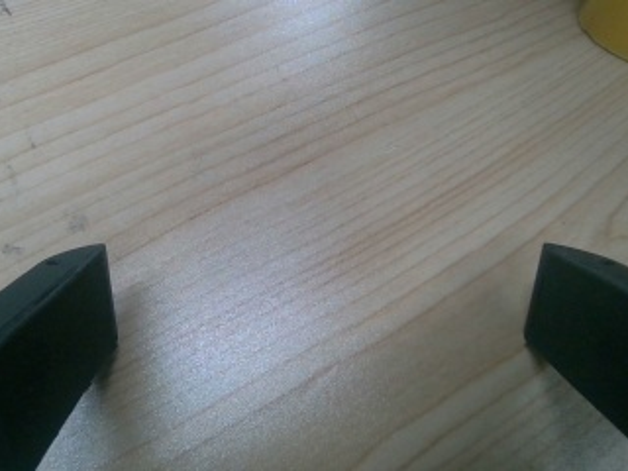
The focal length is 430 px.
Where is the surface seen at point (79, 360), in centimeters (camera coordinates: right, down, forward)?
(-4.1, 2.2, 7.1)

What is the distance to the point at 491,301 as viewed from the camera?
0.10 m

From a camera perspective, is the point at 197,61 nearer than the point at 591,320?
No

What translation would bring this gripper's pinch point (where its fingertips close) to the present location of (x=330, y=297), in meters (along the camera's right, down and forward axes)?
(0.004, 0.007, -0.012)

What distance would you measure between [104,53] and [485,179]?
12.3 centimetres

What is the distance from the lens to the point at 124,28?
0.452 feet

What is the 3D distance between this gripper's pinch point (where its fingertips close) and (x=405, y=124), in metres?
0.05

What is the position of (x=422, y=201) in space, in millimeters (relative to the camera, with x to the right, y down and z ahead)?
(29, -9, 116)

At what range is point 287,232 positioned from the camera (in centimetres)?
10.9

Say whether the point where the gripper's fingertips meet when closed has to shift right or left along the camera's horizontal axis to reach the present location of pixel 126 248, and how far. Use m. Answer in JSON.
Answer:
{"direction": "left", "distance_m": 0.047}

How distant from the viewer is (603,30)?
145 millimetres

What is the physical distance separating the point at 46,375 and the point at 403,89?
0.391 ft

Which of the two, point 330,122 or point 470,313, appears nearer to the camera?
point 470,313

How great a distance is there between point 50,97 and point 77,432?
9.7 centimetres

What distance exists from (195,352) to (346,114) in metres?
0.08

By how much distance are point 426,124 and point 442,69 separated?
24mm

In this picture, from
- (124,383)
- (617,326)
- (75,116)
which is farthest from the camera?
(75,116)

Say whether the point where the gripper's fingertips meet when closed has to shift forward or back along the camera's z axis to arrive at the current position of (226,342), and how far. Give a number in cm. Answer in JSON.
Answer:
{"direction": "back", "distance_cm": 1.8}

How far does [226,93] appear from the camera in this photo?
5.05 inches

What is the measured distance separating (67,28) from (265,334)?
12.4 centimetres

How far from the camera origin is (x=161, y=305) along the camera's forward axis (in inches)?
3.87

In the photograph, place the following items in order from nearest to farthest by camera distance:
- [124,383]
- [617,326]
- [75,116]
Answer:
1. [617,326]
2. [124,383]
3. [75,116]

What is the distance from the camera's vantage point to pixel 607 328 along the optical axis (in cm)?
7.1

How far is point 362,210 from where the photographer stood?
11.3 cm

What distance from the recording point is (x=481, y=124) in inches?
5.08

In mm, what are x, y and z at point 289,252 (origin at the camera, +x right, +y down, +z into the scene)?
(-6, 4, 107)

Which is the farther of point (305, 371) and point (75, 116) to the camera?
point (75, 116)
